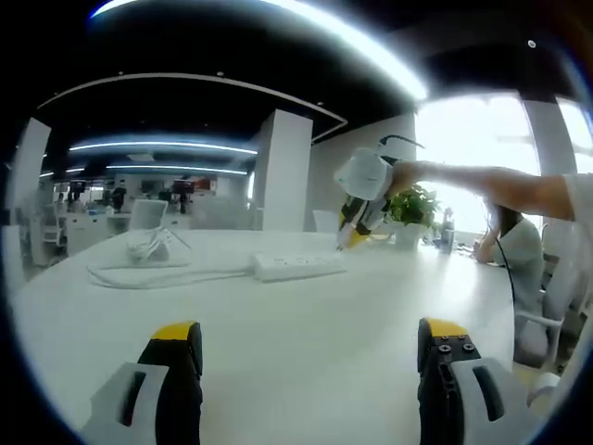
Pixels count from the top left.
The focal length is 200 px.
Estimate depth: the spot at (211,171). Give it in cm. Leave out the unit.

401.4

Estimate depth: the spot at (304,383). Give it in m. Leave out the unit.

0.114

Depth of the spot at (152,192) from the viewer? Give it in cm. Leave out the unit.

329.1

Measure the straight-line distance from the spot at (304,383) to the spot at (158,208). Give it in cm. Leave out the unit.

183.0

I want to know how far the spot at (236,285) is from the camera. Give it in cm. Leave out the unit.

27.6

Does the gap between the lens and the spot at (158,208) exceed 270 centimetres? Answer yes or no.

No.

